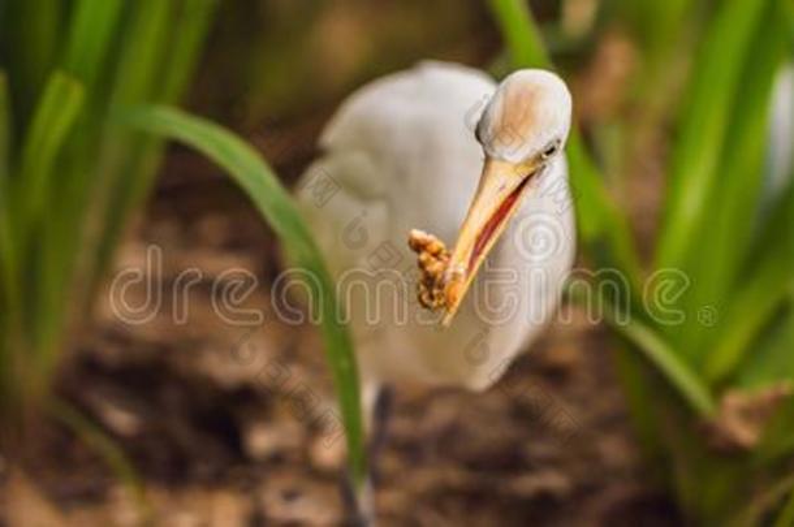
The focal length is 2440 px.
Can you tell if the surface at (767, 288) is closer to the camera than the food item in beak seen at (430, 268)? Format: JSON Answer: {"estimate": false}
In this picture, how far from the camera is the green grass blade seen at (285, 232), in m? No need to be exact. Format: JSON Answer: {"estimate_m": 1.23}
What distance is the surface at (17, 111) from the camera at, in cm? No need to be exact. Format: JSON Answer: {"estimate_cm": 136}
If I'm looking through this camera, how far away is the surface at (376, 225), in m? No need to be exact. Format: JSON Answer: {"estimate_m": 1.36}
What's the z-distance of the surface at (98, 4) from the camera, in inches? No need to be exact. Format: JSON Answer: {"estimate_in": 50}
